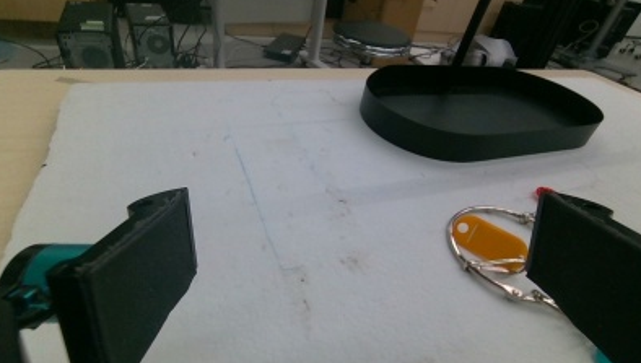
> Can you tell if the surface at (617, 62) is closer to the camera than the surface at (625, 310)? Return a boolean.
false
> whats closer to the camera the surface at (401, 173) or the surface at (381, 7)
the surface at (401, 173)
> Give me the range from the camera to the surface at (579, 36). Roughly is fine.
2898 mm
